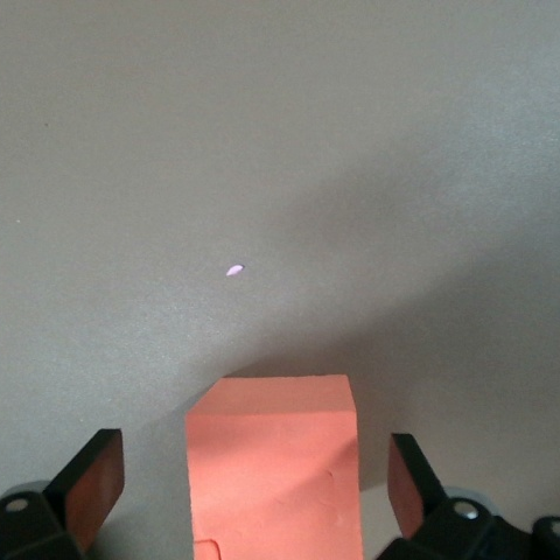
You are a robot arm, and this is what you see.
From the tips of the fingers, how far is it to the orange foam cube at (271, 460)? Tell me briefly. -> It's 0.6 cm.
